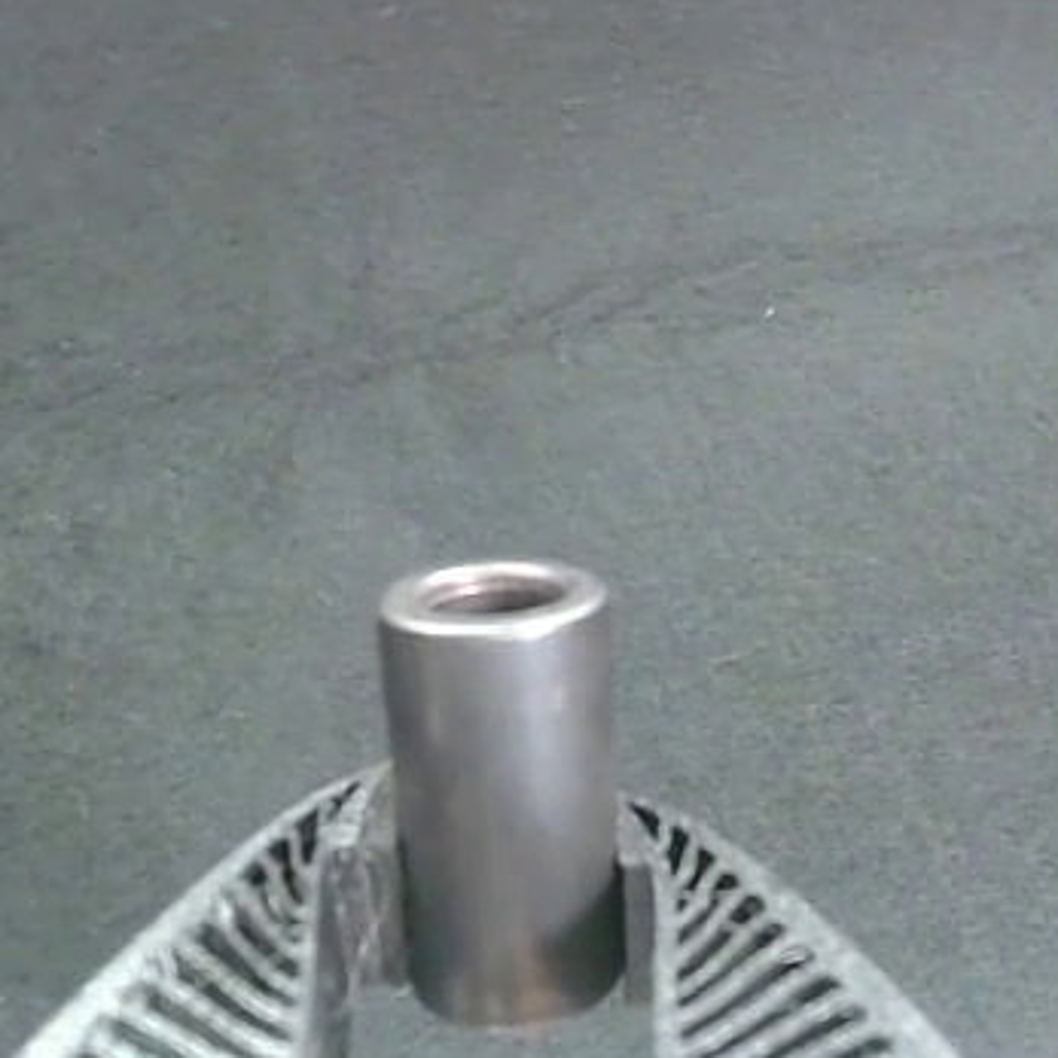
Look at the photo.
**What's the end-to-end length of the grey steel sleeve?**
0.039 m

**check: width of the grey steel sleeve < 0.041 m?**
Yes

